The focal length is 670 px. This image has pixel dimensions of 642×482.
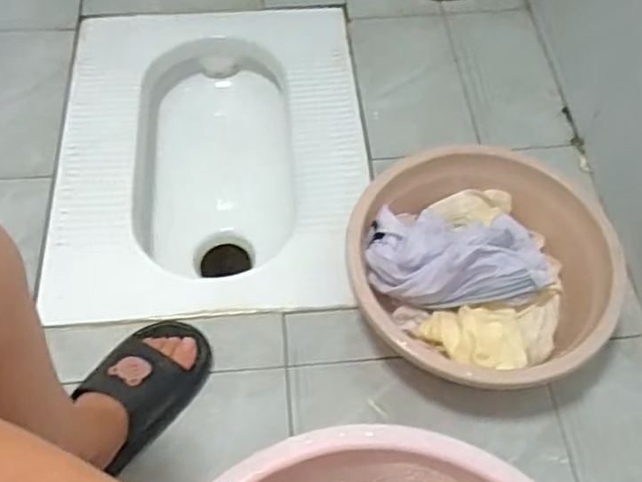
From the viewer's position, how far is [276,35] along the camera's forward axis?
115.0 centimetres

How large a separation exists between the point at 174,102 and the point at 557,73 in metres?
0.637

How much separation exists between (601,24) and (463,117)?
259 millimetres

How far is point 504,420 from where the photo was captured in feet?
2.512

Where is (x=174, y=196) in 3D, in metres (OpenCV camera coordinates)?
(-0.253, -0.076, 1.165)

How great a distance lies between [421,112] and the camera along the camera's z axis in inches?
42.21

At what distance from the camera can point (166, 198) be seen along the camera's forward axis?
1.165 meters

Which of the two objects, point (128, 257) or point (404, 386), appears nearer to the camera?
point (404, 386)

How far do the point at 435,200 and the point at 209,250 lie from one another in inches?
15.25

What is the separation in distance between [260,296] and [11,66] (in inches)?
22.93

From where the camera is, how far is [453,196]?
88.4cm

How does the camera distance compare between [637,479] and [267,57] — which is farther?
[267,57]

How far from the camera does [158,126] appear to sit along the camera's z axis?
1173 millimetres

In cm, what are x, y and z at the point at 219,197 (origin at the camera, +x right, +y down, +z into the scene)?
(-17.5, -7.5, 116.3)

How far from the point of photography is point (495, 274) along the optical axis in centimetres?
74.6

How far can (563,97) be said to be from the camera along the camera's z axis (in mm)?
1037

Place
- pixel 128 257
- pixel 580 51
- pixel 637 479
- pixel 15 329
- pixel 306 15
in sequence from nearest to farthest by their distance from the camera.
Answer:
1. pixel 15 329
2. pixel 637 479
3. pixel 128 257
4. pixel 580 51
5. pixel 306 15

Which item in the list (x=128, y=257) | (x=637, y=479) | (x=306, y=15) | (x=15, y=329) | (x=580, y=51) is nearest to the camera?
(x=15, y=329)

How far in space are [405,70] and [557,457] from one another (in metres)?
0.650

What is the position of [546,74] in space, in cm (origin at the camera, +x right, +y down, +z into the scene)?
(35.8, -26.4, 106.2)

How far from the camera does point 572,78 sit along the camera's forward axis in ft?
3.431

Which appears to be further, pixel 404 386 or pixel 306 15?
pixel 306 15

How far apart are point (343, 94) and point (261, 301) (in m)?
0.419
